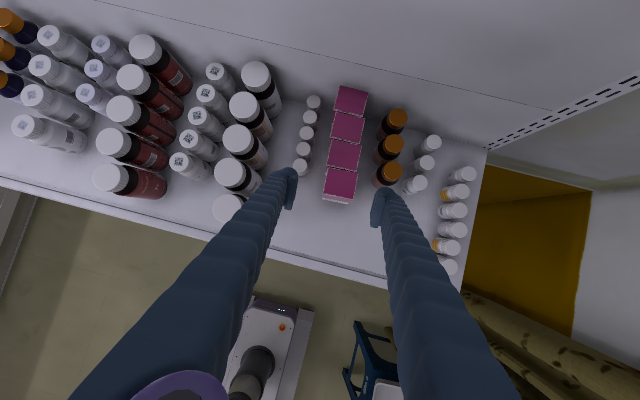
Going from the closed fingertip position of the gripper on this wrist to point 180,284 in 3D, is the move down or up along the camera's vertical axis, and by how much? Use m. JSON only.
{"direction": "down", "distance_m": 0.032}

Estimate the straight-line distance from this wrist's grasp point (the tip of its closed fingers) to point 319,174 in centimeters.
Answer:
21.6

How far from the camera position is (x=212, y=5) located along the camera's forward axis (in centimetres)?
32.4

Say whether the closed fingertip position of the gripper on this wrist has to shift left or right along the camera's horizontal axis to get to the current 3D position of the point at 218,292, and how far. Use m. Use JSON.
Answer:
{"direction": "left", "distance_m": 0.051}

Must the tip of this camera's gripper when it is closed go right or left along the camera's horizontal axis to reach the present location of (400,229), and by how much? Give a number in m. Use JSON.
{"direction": "right", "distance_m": 0.041}

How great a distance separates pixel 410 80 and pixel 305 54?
0.17 metres

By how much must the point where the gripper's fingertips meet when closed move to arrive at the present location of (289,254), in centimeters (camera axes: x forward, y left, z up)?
(19.3, 8.1, -11.7)

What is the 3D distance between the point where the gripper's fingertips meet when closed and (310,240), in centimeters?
21.8

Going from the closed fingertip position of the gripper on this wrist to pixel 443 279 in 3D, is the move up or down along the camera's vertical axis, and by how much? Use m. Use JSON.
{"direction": "down", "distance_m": 0.042}

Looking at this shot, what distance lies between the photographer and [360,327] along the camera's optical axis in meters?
1.52

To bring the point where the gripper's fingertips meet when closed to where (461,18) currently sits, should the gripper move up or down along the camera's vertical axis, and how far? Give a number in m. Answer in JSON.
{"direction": "up", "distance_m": 0.188}

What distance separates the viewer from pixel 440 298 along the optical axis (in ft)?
0.32

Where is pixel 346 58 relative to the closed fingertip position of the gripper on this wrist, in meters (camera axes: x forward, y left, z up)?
(0.056, -0.021, 0.207)

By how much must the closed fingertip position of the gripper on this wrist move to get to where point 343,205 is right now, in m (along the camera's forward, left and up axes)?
(0.202, -0.031, -0.016)

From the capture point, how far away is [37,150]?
0.52m

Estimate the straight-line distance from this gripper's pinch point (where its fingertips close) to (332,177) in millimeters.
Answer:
111

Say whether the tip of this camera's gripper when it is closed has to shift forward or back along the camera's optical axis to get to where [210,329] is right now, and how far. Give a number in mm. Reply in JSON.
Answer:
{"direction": "back", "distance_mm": 238}

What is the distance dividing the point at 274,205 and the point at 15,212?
243.9cm

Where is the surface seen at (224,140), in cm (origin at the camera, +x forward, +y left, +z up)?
(39.8, 15.8, 9.9)

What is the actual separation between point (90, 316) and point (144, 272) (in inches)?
17.65
